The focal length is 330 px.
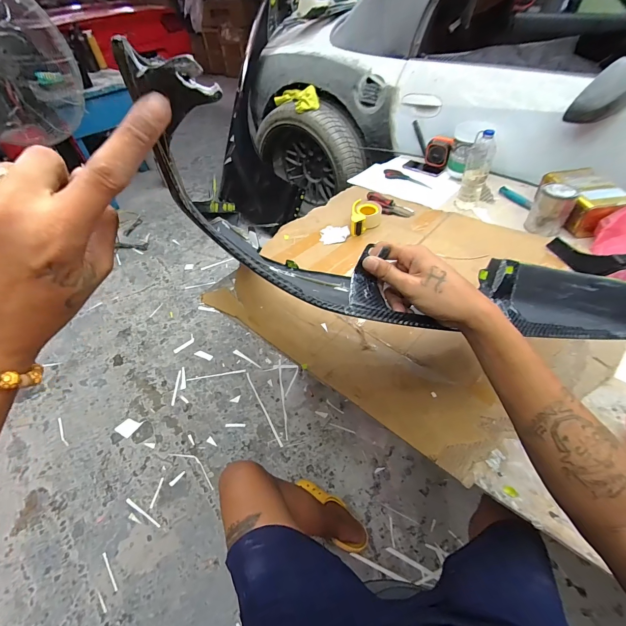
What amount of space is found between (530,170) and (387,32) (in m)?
0.89

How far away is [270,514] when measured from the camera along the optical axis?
2.006 ft

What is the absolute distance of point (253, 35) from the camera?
1.79 metres

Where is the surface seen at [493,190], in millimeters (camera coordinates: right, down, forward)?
(690, -469, 1246)

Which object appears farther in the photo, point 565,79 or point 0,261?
point 565,79

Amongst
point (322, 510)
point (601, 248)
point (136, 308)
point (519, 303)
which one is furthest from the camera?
point (136, 308)

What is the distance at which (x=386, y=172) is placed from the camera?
1.38 m

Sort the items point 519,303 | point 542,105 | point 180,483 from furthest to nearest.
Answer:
point 542,105 → point 180,483 → point 519,303

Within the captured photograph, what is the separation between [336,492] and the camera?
1.06m

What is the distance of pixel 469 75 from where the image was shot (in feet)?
4.45

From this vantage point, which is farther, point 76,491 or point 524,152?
point 524,152

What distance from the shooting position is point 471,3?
134.2 cm

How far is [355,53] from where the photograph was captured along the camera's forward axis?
1.51 metres

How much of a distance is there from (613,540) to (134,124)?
47.3cm

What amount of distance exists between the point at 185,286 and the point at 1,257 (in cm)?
170.2

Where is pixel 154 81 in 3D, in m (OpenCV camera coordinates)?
(-0.083, -0.121, 0.170)

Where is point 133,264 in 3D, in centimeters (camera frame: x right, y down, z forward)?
(-105.8, -28.8, 192.0)

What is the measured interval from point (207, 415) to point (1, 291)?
119.2 centimetres

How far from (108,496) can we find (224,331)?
73.7 cm

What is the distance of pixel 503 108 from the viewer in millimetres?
1342

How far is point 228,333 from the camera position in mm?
1527

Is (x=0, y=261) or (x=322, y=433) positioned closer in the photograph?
(x=0, y=261)

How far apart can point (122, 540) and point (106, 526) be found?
0.234ft
